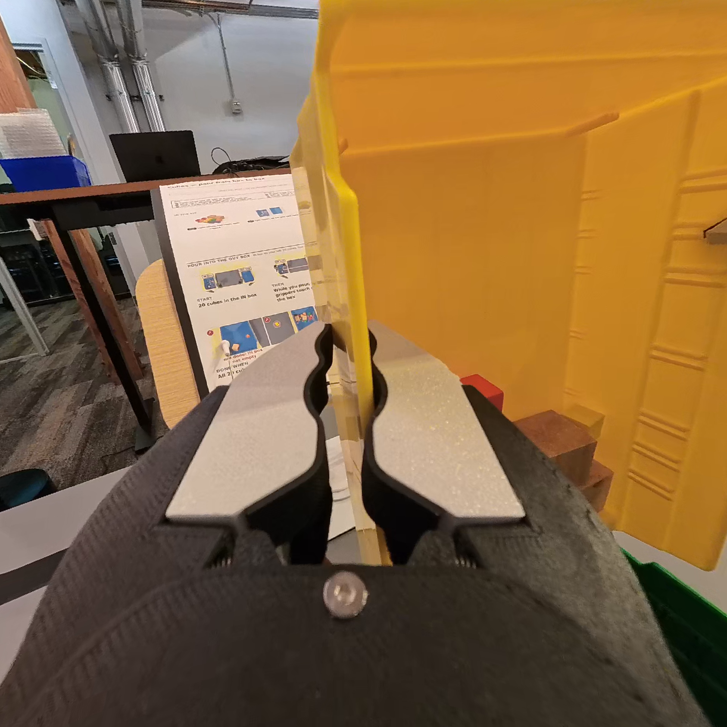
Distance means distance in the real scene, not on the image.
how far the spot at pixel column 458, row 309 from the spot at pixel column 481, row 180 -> approximately 7.1 cm
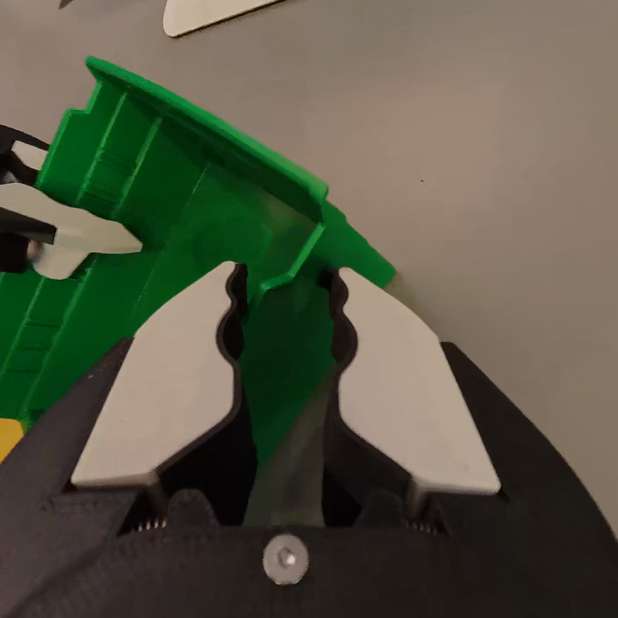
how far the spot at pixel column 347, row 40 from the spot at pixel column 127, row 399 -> approximately 26.1 cm
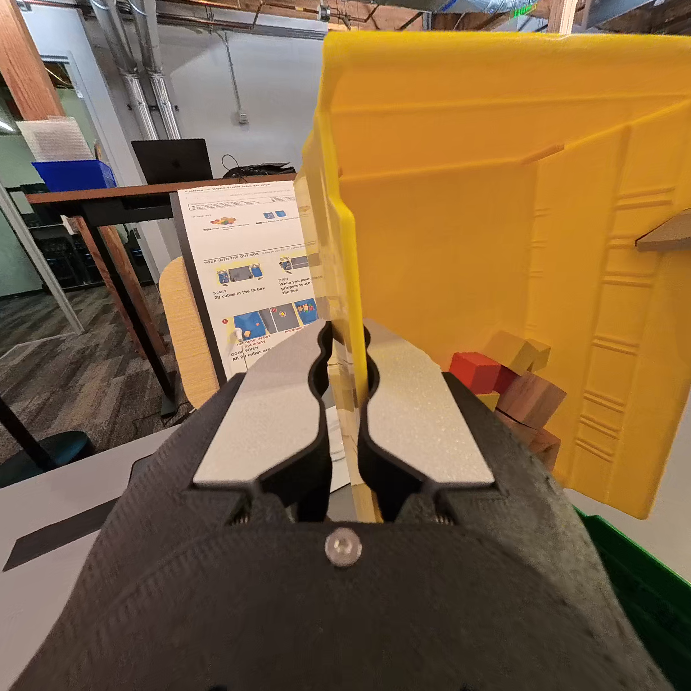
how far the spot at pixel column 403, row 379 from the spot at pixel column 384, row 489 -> approximately 3.2 cm
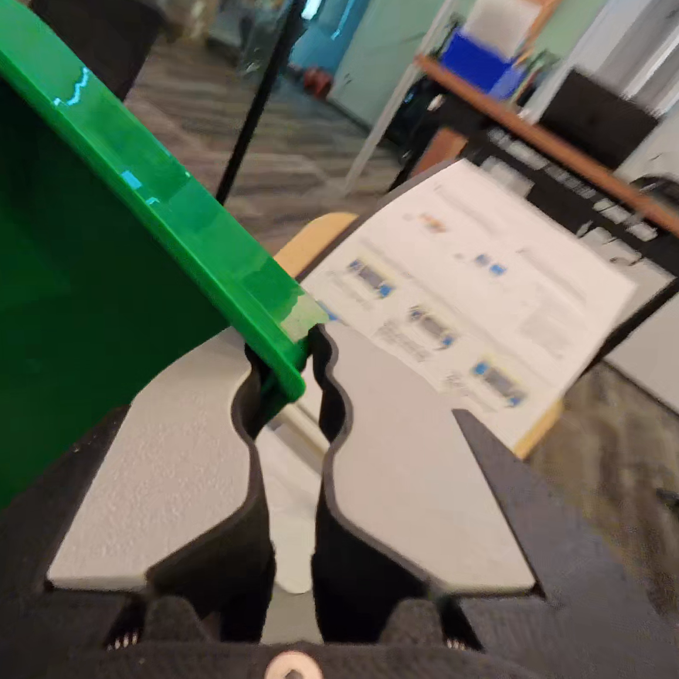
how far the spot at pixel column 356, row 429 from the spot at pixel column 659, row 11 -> approximately 477.4 cm
